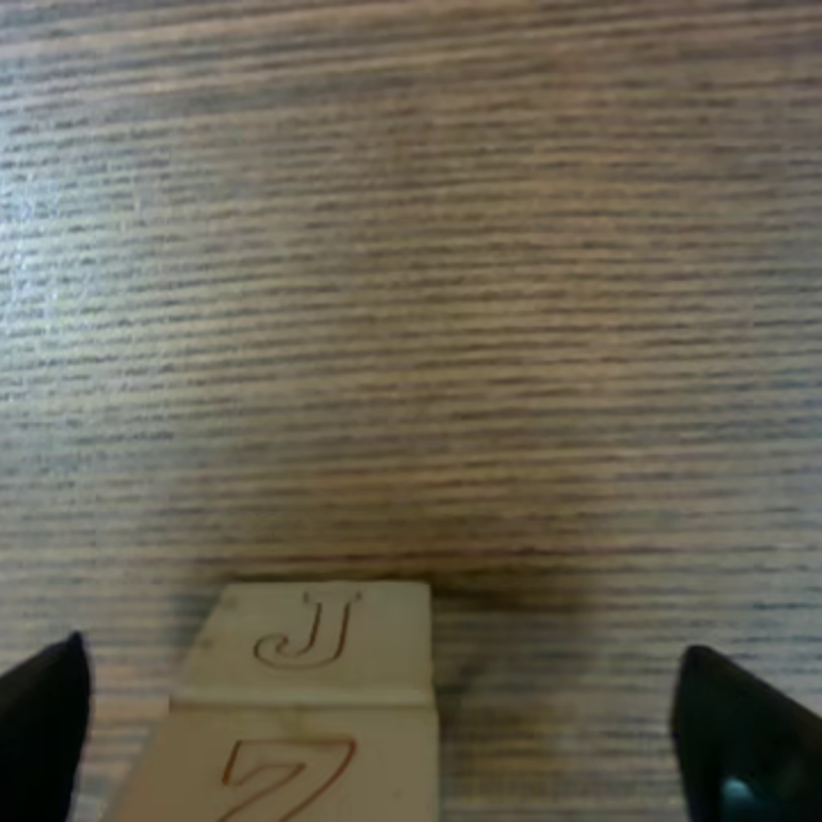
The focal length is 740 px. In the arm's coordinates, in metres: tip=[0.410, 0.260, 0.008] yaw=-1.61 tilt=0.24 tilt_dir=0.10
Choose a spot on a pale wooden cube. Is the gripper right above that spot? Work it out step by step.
Pale wooden cube: pixel (304, 642)
Going straight down, the gripper lands at: (384, 617)
Error right in the image ≈ -0.008 m
Error up in the image ≈ 0.007 m, ignoring height (the point only appears below the landing spot because of the viewpoint)
Image right, in the arm's axes = (cos(yaw), sin(yaw)) = (cos(-1.61), sin(-1.61)) = (-0.039, -0.999)
Image up, in the arm's axes = (-sin(yaw), cos(yaw)) = (0.999, -0.039)
Move = error right * image right + error up * image up = -0.008 * (-0.039, -0.999) + 0.007 * (0.999, -0.039) = (0.007, 0.008) m
New position = tip + move = (0.410, 0.260) + (0.007, 0.008) = (0.417, 0.268) m
Length of the move = sqrt(0.007^2 + 0.008^2) = 0.011 m
Lined up (within 0.02 m)? 0.011 < 0.02, so yes
